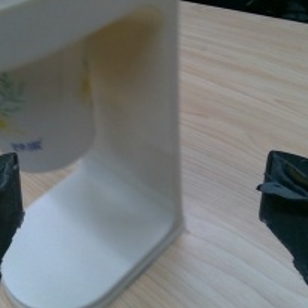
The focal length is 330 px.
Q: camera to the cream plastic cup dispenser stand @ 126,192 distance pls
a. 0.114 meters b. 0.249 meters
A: b.
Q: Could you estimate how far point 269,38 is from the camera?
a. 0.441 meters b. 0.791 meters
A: a.
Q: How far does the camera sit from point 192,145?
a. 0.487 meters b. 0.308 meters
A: b.
